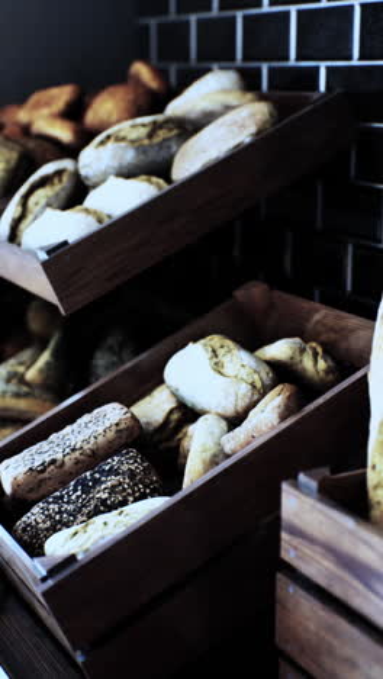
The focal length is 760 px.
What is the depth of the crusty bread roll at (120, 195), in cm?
124.7
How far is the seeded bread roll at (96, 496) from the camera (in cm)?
107.2
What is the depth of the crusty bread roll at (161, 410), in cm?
124.1
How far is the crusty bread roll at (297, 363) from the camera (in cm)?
116.4
